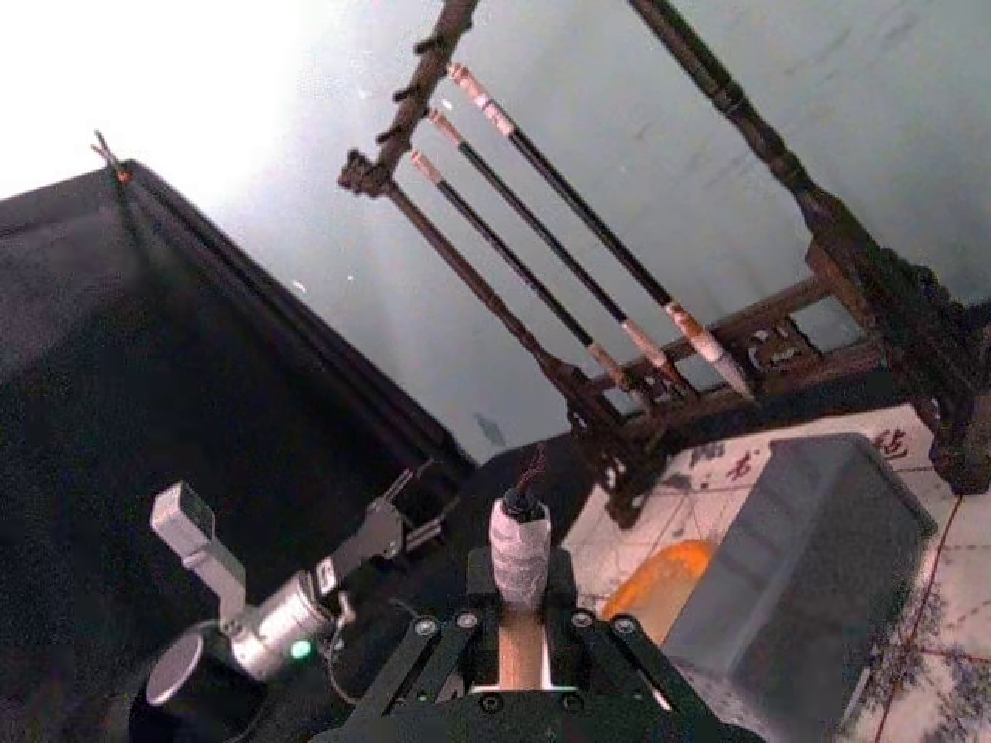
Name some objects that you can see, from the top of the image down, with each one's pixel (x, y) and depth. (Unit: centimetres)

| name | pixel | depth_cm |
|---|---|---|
| dark wooden brush rack | [934, 350] | 28.6 |
| orange object | [657, 592] | 36.6 |
| gray plastic box | [781, 629] | 22.0 |

